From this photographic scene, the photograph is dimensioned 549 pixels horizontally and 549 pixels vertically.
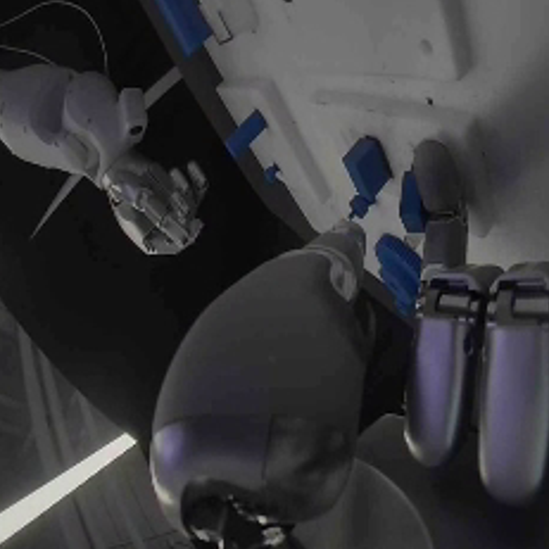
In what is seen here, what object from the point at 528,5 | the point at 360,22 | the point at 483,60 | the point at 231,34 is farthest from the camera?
the point at 231,34

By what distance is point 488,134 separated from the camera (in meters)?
0.09

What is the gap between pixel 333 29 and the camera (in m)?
0.12

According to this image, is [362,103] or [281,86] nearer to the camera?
[362,103]

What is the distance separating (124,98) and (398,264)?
0.39m

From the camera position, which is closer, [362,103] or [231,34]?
[362,103]

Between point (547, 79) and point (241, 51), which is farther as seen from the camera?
point (241, 51)

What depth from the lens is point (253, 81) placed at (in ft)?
0.86

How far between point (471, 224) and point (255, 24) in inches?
6.81

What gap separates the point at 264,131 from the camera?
0.30 m

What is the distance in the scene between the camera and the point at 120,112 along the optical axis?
0.40 metres

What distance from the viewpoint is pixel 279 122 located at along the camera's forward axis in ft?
0.84

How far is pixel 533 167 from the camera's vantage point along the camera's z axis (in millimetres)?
83

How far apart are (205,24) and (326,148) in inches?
5.89

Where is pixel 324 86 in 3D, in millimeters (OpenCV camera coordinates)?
(25, -88, 176)

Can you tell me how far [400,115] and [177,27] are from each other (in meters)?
0.24

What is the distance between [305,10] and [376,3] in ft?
0.16

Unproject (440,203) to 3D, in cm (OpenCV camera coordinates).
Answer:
(6.3, -2.2, 11.1)

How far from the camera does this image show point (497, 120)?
85 mm

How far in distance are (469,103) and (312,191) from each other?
0.21 metres

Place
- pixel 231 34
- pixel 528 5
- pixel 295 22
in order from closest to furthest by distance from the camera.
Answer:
pixel 528 5 → pixel 295 22 → pixel 231 34

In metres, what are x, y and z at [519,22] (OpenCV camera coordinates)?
(0.061, -0.056, 0.057)

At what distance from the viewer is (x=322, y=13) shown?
119 millimetres
